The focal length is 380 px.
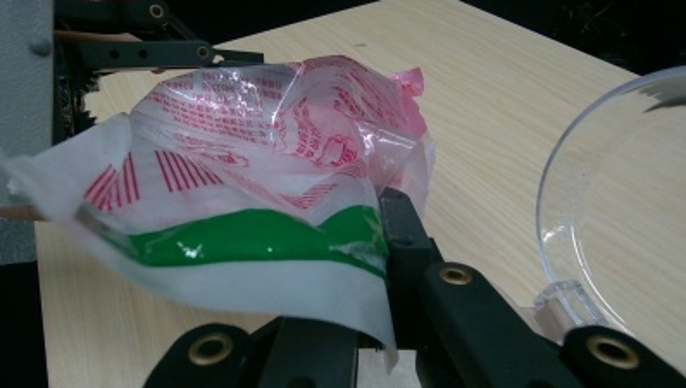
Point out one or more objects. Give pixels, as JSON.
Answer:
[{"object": "clear bowl", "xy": [629, 211]}]

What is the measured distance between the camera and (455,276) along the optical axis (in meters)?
0.07

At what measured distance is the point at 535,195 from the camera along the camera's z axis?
29.7 centimetres

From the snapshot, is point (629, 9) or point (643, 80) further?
point (629, 9)

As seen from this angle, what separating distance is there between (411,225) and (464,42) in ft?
1.51

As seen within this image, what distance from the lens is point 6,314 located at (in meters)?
0.30

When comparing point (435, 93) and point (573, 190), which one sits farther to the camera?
point (435, 93)

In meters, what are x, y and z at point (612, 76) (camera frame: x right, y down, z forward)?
(0.305, -0.133, 0.424)

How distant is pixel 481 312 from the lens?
0.06 meters

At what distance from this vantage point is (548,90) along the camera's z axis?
403 millimetres

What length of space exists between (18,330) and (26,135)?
295 millimetres

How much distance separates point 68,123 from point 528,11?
1.60 meters

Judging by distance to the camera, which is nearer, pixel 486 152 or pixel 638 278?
pixel 638 278

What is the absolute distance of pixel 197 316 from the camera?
0.756ft

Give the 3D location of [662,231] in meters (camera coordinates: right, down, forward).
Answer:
(0.231, 0.027, 0.272)

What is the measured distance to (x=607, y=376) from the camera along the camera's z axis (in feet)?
0.17

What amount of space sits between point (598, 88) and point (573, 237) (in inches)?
14.32

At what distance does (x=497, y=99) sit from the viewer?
39.1 centimetres
